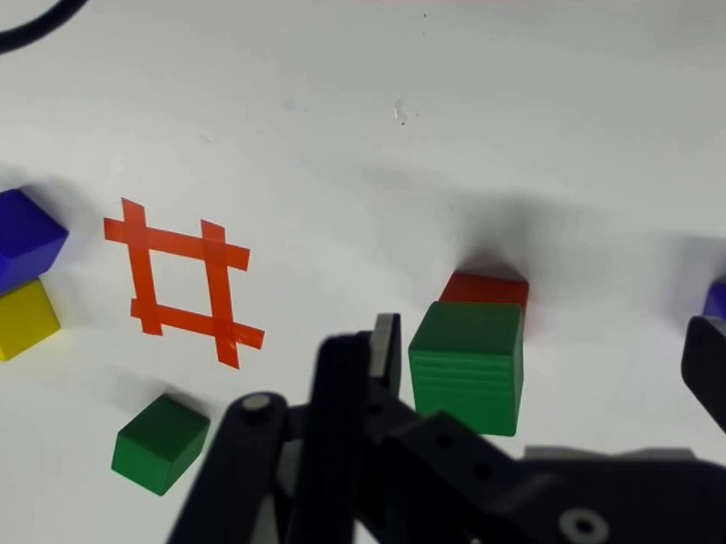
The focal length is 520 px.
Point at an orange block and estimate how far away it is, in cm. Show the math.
Pixel: (468, 287)
Endpoints: (446, 285), (527, 299)
Size in the image = √((527 - 446)² + (299 - 285)²) = 82 px
Physical size ≈ 5.0 cm
Depth = focal length · physical size / size in the image = 520 · 5.0 / 82 = 31.7 cm
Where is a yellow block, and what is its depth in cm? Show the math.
Pixel: (7, 321)
Endpoints: (4, 296), (10, 358)
Size in the image = √((10 - 4)² + (358 - 296)²) = 62 px
Physical size ≈ 4.9 cm
Depth = focal length · physical size / size in the image = 520 · 4.9 / 62 = 41.1 cm
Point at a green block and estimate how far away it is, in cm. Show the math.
Pixel: (163, 436)
Endpoints: (126, 425), (192, 462)
Size in the image = √((192 - 126)² + (462 - 425)²) = 76 px
Physical size ≈ 6.1 cm
Depth = focal length · physical size / size in the image = 520 · 6.1 / 76 = 41.7 cm
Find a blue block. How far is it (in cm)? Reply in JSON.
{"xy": [11, 238], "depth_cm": 36.8}
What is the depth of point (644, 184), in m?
0.289
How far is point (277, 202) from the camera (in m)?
0.347
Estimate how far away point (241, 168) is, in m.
0.342
